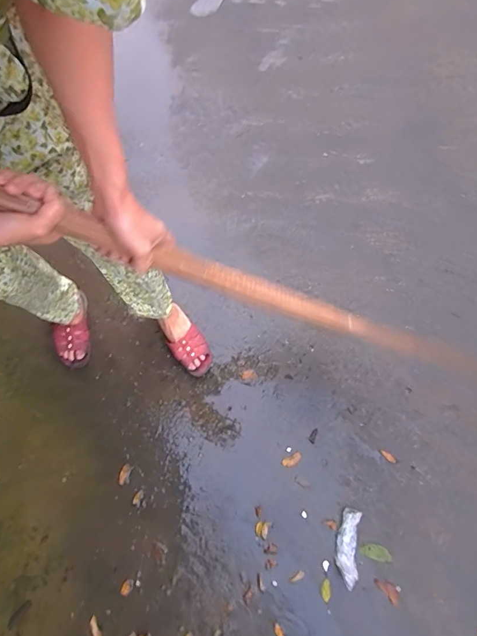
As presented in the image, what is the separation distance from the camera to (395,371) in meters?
1.155

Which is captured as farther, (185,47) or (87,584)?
(185,47)

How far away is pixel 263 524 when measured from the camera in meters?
1.038

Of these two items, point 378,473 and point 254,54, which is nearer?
point 378,473

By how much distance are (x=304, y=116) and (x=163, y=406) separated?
1.101 meters

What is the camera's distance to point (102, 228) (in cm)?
46.6

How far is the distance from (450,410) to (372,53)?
136.1 centimetres

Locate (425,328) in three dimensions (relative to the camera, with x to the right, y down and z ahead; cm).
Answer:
(57.0, 3.1, 120.4)

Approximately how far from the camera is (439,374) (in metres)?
1.148

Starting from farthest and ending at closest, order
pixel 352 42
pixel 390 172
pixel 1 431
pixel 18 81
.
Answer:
1. pixel 352 42
2. pixel 390 172
3. pixel 1 431
4. pixel 18 81

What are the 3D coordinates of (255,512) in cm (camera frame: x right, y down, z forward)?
(4.6, 51.6, 104.7)

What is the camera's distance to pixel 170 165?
1.345 metres

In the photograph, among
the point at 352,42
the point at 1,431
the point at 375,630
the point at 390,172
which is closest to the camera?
the point at 375,630

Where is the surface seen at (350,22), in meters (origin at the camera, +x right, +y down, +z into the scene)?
(0.445, -1.171, 1.556)

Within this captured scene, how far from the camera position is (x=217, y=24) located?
1513 mm

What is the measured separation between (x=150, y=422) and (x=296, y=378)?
436mm

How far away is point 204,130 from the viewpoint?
4.538ft

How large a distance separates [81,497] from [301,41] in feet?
5.609

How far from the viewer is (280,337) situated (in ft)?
3.898

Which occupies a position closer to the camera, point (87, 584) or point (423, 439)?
point (87, 584)

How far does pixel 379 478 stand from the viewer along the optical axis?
1079 millimetres

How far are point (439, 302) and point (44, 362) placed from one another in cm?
122.7

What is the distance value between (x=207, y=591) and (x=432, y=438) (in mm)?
724
